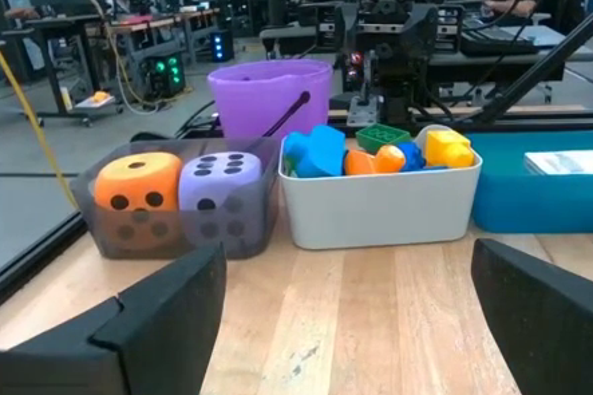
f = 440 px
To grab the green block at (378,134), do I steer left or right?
Confirmed: right.

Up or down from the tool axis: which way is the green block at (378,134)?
The gripper should go down.

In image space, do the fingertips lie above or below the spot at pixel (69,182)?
In the picture, the fingertips are below the spot at pixel (69,182).

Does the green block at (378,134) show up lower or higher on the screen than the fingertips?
The green block at (378,134) is higher in the frame.

